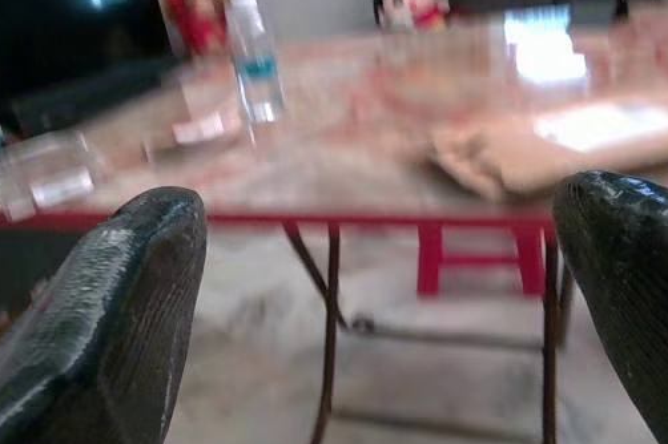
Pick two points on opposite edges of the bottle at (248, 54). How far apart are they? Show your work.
Physical size ≈ 4.9 cm
Edges: (233, 57), (274, 50)
Size in the image = √((274 - 233)² + (57 - 50)²) = 42 px
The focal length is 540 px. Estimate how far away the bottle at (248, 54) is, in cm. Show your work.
Distance = focal length × physical size / size in the image = 540 × 4.9 / 42 = 63.0 cm
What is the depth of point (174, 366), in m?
0.08
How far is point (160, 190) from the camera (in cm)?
9.1
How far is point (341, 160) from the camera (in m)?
0.48
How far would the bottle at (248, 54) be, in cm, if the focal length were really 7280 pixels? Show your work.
Distance = focal length × physical size / size in the image = 7280 × 4.9 / 42 = 849.3 cm
